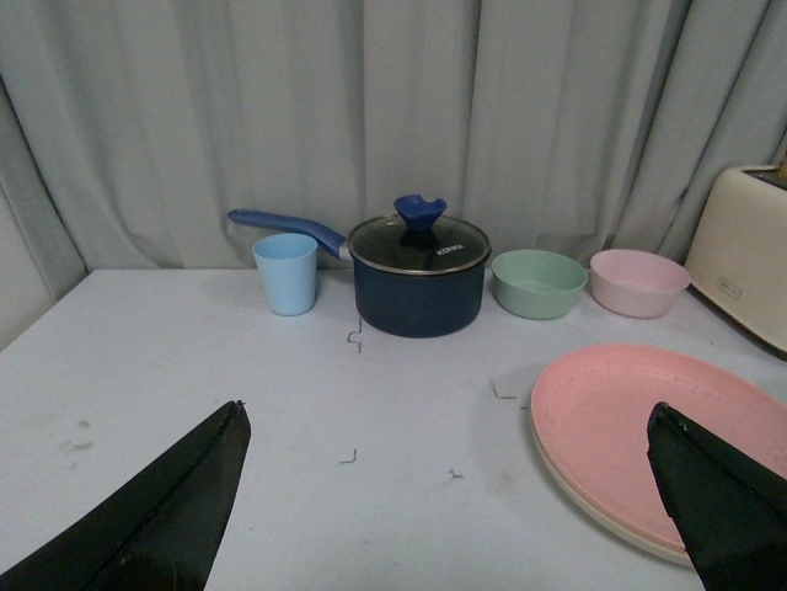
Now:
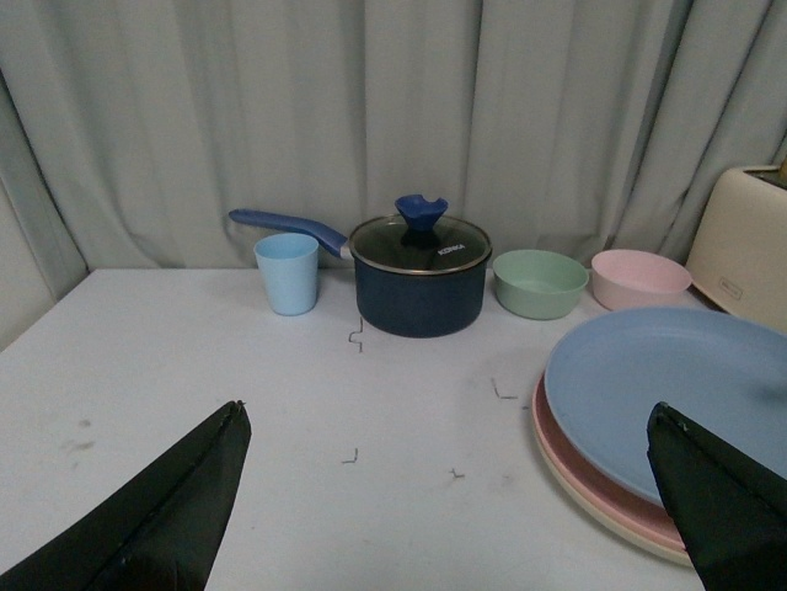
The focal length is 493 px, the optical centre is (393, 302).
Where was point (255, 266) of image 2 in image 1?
[253, 266]
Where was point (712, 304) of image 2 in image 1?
[711, 304]
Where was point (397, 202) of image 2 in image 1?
[396, 202]
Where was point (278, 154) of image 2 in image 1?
[277, 154]
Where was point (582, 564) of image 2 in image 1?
[580, 564]
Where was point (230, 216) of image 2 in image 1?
[229, 216]
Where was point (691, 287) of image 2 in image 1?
[690, 287]
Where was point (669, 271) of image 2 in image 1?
[668, 271]
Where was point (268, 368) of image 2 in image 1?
[267, 369]
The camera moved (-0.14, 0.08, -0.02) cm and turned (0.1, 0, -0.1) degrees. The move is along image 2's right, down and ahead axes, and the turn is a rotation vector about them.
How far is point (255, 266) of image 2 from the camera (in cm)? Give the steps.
Match in image 1: (253, 266)
Lens distortion: small
Corrected for the turn = (253, 266) rotated by (-0.1, 0, 0.1) degrees = (253, 267)
Disparity in x = 253 − 255 = -2 px, too small to triangulate
Estimated depth ≈ 71.6 cm
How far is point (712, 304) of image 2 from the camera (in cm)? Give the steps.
Match in image 1: (711, 304)
Lens distortion: small
Corrected for the turn = (711, 304) rotated by (-0.1, 0, 0.1) degrees = (711, 305)
Disparity in x = 711 − 712 = -1 px, too small to triangulate
Estimated depth ≈ 63.5 cm
